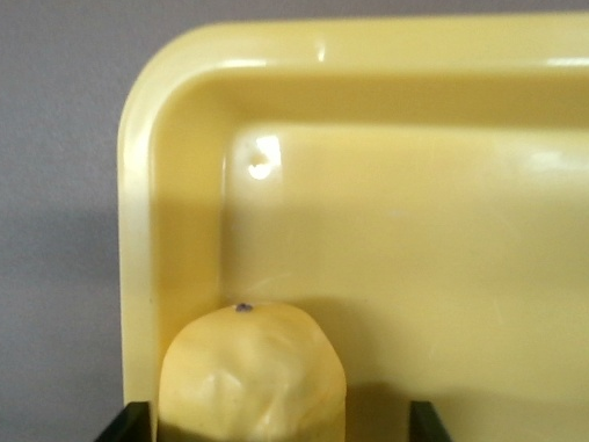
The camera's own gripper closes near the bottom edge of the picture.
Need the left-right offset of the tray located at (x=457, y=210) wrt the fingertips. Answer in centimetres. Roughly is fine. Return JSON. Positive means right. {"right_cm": 6}
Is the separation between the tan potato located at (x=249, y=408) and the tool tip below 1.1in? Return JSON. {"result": false}
